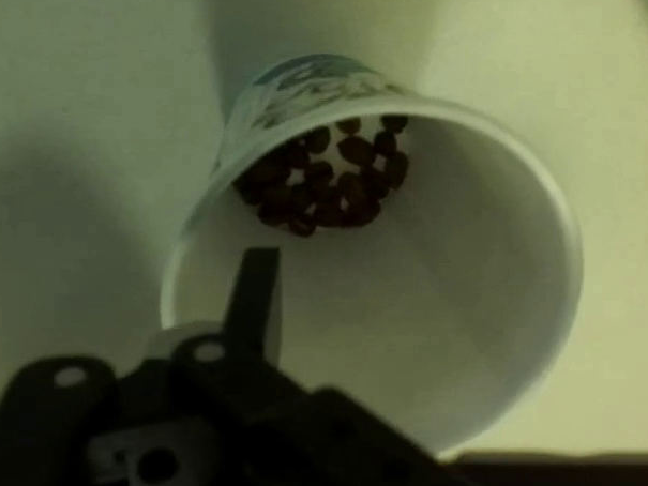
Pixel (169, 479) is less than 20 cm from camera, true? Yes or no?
Yes
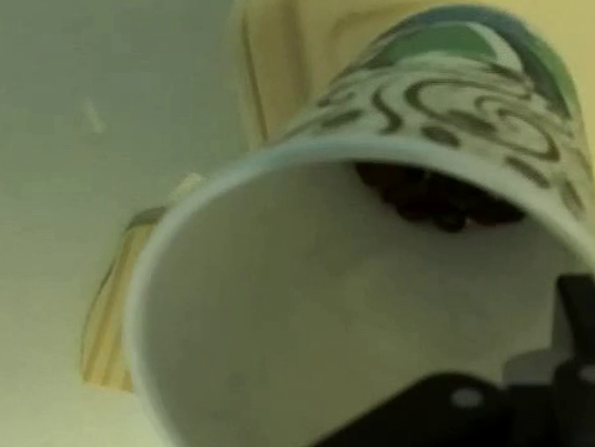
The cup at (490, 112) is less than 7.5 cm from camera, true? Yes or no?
No
